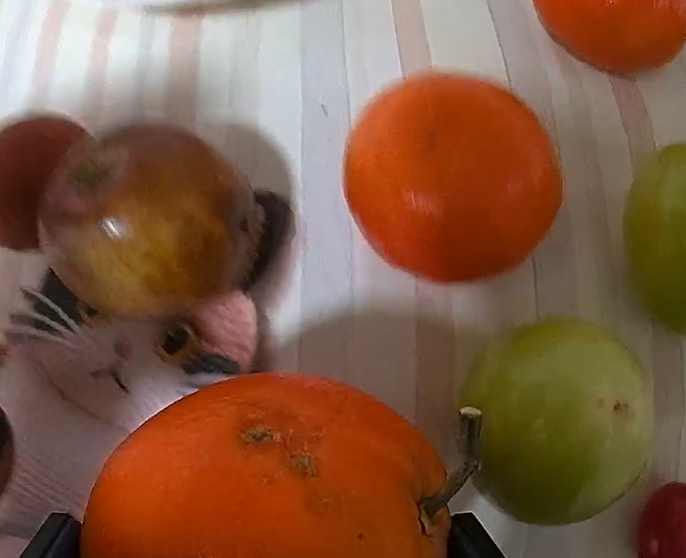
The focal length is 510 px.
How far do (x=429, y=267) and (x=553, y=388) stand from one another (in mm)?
42

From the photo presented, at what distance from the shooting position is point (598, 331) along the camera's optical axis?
11.2 centimetres

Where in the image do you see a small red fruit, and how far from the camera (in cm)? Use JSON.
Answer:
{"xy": [677, 528], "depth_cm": 11.2}

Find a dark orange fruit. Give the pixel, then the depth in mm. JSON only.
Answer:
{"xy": [6, 182], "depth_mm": 128}

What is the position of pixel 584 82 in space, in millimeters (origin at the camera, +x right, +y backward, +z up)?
(85, -157, 71)

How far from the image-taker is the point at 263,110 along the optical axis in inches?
6.67

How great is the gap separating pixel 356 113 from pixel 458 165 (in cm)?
6.2

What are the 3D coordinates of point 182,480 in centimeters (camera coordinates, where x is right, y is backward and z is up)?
(-2.7, -8.0, -3.4)

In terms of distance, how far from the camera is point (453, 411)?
141 millimetres

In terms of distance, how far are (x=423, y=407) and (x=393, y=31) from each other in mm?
128

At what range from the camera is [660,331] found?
13.7 cm

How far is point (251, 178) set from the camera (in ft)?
0.539

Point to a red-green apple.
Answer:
(147,223)

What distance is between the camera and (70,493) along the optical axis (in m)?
0.148

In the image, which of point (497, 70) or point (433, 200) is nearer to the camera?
point (433, 200)

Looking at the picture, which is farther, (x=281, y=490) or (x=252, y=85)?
(x=252, y=85)

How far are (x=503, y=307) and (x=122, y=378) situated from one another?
0.121 metres

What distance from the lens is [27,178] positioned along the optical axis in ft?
0.426

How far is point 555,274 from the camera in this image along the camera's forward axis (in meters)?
0.145

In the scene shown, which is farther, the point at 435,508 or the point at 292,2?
the point at 292,2
